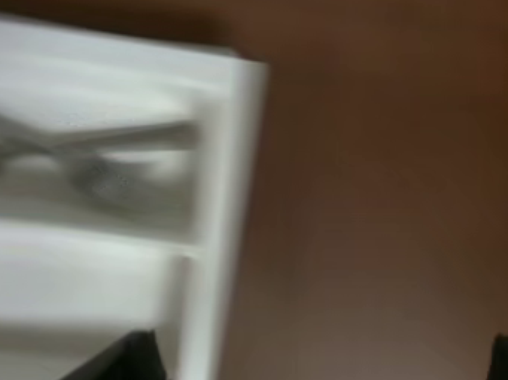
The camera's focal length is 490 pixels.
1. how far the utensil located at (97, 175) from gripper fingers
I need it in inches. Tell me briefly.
It's 10.7 inches.
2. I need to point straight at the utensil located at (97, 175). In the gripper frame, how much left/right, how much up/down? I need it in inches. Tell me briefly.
You'd move 5.9 inches to the left and 2.3 inches down.
